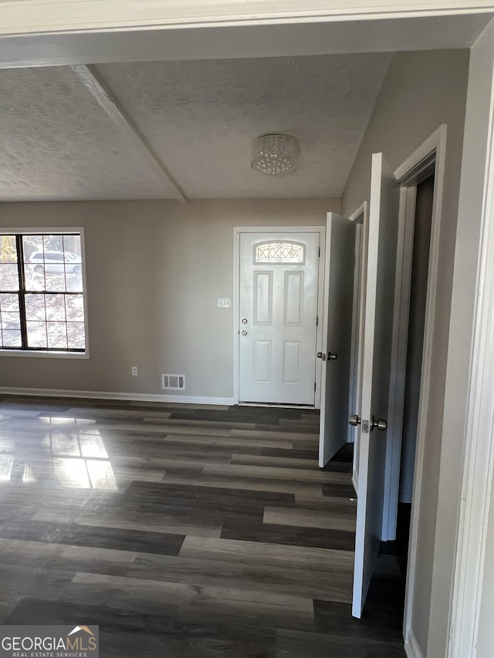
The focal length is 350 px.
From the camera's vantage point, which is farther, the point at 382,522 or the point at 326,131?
the point at 326,131

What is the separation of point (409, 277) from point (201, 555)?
6.11ft

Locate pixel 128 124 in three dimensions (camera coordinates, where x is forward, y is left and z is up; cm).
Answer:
(247, 85, 146)

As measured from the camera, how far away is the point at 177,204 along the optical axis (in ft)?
13.0

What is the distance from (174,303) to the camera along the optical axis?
4109 mm

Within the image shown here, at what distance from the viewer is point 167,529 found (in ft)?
6.74

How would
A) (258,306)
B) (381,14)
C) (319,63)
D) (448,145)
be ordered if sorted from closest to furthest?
1. (381,14)
2. (448,145)
3. (319,63)
4. (258,306)

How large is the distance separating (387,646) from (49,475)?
7.93ft

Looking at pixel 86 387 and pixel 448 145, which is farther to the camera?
pixel 86 387

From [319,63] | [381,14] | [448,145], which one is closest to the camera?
[381,14]

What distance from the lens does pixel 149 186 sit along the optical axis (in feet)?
11.9

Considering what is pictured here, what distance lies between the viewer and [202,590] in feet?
5.42

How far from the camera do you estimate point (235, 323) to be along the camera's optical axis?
4.04m

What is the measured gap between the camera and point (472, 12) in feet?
2.43

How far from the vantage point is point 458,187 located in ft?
3.55

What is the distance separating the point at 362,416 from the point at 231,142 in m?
2.37

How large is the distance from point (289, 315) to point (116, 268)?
213 cm

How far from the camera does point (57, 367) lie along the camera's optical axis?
4391mm

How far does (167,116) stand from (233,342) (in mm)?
2369

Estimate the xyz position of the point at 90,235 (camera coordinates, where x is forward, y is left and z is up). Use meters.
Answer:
(4.13, 1.86, 1.11)

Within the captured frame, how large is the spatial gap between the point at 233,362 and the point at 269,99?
2.68 meters

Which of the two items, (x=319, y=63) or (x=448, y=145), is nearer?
(x=448, y=145)

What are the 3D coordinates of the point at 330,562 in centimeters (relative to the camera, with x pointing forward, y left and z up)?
(181, -44, -122)
